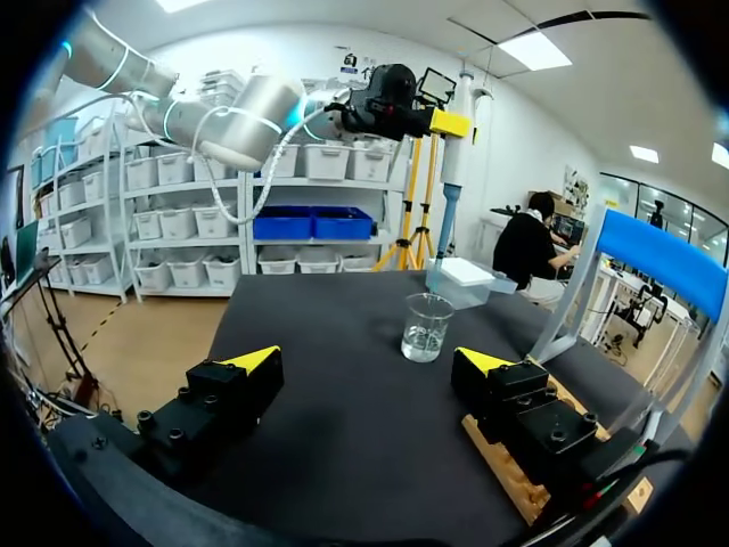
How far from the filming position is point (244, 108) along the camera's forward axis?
0.785ft

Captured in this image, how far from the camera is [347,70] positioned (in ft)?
5.520

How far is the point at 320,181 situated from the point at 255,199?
2.210 feet

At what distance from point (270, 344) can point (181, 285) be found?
6.067 ft

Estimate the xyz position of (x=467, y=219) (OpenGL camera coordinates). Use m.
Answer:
(1.135, 0.546, -2.588)

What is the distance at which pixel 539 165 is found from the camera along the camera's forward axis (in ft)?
8.650

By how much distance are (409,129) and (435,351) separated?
0.297m

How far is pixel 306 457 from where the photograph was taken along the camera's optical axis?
0.552ft

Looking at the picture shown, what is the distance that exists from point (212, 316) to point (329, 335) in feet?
5.315

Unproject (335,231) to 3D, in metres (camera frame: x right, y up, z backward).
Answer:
(-0.237, 0.241, -1.655)

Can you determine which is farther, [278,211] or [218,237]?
[278,211]

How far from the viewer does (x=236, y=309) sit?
1.260ft

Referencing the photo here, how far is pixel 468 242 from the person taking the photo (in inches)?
106.28

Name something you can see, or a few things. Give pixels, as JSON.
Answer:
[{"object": "beaker", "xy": [427, 328]}]

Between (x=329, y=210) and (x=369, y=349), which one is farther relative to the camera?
(x=329, y=210)

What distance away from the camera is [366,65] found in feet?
5.577

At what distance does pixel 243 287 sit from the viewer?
46.4 centimetres

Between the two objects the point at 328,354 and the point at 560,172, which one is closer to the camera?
the point at 328,354
